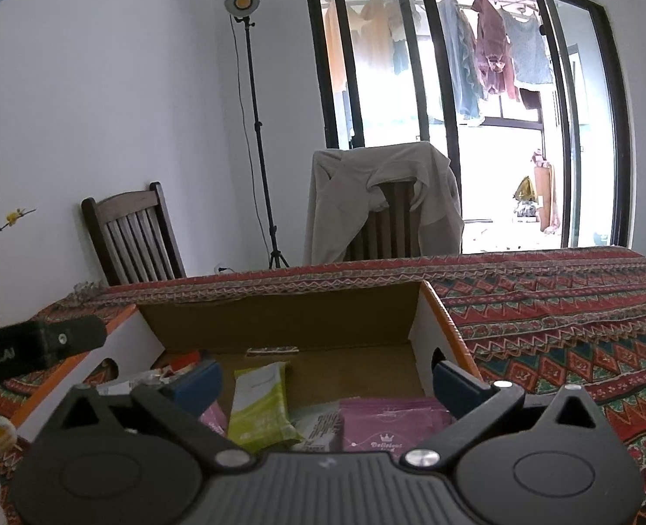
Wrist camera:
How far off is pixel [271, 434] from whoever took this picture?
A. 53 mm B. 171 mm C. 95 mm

B. 171 mm

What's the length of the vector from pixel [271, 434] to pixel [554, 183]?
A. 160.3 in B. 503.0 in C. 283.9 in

A. 160.3 in

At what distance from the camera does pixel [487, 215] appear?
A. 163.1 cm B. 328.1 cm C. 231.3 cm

B. 328.1 cm

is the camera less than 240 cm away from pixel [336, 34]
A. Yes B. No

A. Yes

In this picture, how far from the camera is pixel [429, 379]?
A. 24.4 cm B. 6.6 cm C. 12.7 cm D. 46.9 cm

A. 24.4 cm

